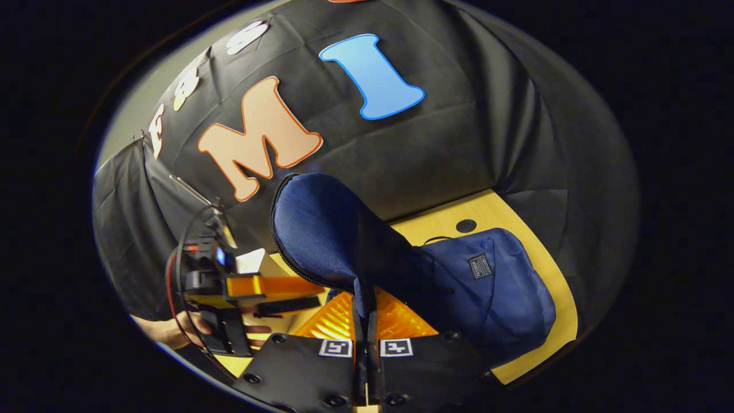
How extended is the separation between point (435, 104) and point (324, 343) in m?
0.479

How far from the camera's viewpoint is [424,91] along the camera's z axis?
319 mm

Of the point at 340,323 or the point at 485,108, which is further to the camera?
the point at 485,108

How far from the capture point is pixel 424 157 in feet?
1.385

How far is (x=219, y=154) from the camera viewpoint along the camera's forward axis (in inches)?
15.98

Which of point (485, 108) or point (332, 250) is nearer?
point (332, 250)

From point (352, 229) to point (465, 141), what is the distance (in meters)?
0.419

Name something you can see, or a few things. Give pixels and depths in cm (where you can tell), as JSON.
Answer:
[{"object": "tabletop", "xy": [510, 215], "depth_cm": 36.6}, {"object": "white bookshelf", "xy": [255, 263]}]

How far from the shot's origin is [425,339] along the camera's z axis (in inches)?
2.48

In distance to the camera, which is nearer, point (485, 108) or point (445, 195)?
point (485, 108)

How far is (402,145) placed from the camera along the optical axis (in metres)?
0.409

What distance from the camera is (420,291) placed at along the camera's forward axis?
0.264 m

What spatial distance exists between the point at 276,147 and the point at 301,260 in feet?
1.458

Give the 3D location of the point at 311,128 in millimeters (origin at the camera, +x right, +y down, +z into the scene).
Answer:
(-141, -238, 401)

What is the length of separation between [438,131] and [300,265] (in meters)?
0.429

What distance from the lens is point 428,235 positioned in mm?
457

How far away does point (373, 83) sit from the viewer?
32.1cm

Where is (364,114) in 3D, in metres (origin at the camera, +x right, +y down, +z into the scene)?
(-0.005, -0.256, 0.370)
